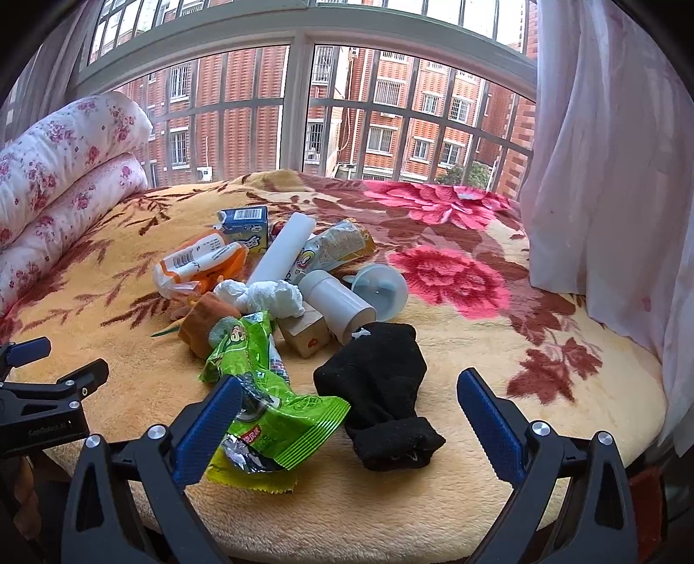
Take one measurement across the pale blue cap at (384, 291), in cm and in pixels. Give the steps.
True size ≈ 6.3 cm
Edges: (364, 267), (400, 311)
Size in the image = √((400 − 364)² + (311 − 267)²) = 57 px
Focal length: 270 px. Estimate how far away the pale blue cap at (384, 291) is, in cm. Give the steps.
Depth = focal length × true size ÷ size in the image = 270 × 6.3 ÷ 57 = 29.8 cm
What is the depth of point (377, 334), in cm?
20.7
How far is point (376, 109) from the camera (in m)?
0.606
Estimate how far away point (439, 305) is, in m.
0.330
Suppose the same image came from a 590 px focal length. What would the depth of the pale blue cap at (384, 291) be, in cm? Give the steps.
Depth = focal length × true size ÷ size in the image = 590 × 6.3 ÷ 57 = 65.2 cm
